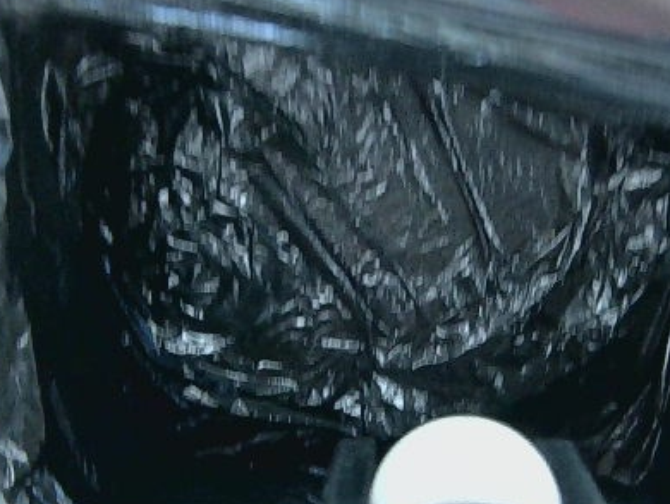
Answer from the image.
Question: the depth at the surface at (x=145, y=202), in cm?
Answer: 37 centimeters.

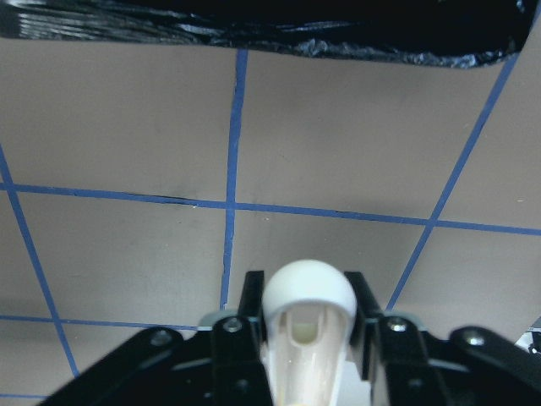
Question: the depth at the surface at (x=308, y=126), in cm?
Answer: 38 centimeters.

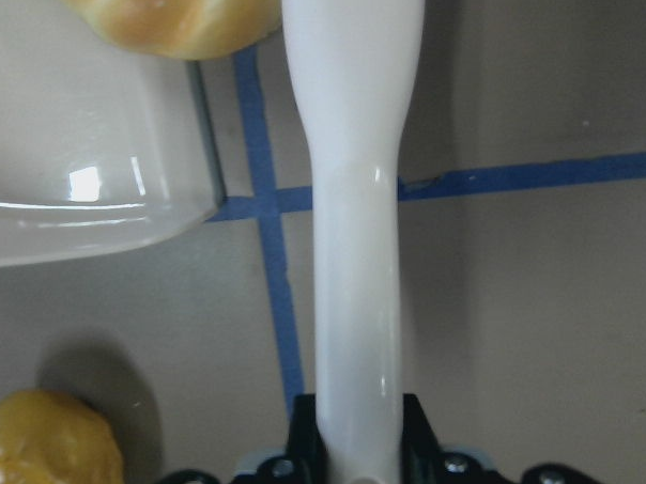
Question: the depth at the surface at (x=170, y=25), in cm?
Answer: 15 centimeters.

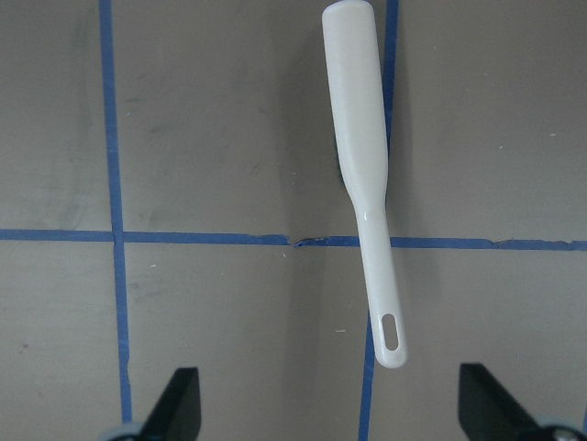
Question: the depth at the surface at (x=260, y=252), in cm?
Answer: 39 centimeters.

